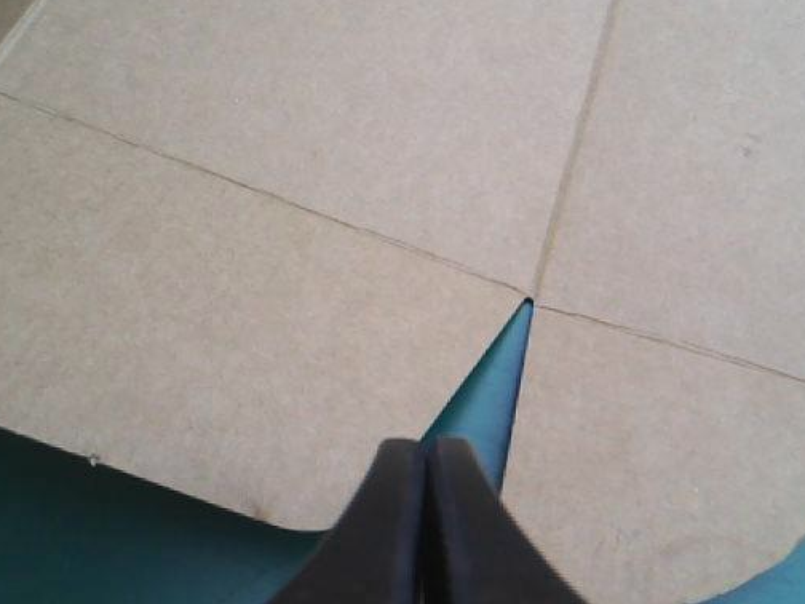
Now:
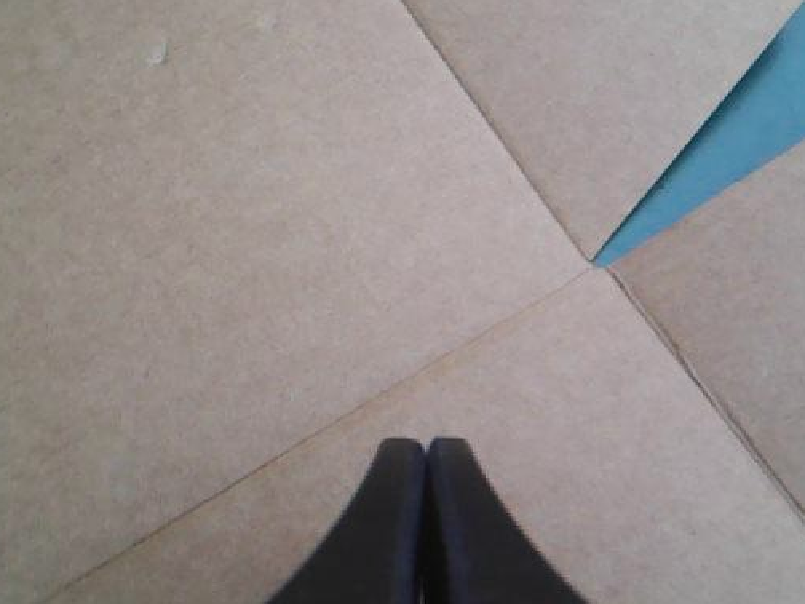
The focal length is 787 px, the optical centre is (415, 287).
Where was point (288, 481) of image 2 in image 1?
out of view
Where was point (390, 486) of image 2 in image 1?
on the gripper
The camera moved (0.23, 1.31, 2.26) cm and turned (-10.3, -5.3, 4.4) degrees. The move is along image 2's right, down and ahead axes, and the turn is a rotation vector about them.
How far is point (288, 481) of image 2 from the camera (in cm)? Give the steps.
Match in image 1: out of view, so can't triangulate
Depth: about 19.3 cm
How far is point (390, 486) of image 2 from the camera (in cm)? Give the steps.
Match in image 1: it moves with the camera, so can't triangulate
Depth: about 10.1 cm
